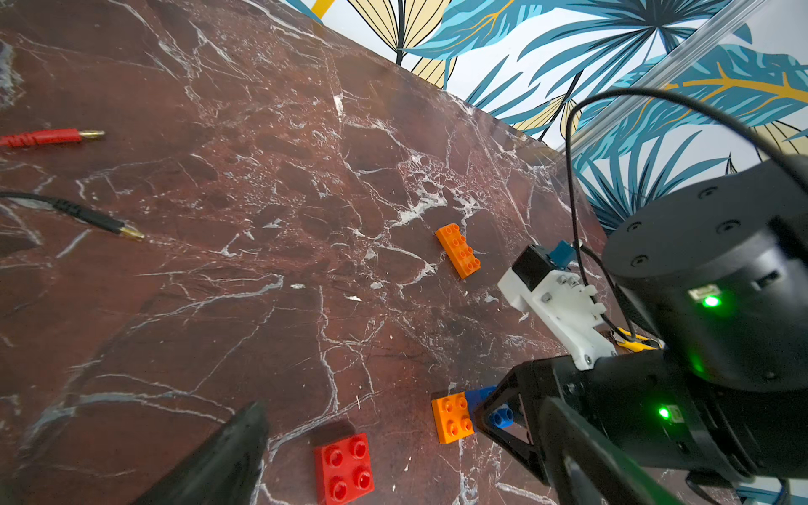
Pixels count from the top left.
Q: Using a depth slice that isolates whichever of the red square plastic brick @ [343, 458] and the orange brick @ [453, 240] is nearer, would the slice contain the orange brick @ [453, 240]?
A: no
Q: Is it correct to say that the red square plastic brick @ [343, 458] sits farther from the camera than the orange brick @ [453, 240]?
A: no
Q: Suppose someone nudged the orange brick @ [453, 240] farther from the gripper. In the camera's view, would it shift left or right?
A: right
